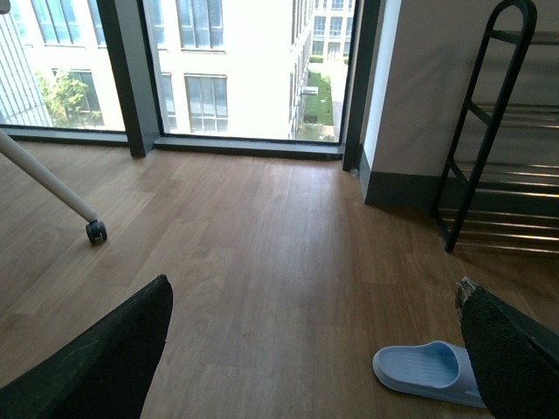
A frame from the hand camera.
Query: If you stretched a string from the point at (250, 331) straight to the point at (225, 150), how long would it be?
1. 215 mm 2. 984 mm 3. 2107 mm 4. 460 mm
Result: 2
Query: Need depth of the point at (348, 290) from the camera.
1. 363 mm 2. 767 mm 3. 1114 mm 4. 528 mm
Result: 2
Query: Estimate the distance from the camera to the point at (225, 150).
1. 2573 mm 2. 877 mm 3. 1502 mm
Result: 3
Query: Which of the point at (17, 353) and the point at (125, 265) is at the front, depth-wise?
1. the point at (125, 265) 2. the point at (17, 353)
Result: 2
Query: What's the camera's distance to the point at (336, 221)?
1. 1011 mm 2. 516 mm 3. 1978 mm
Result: 1
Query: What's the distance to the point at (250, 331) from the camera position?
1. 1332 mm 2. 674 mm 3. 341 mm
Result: 2
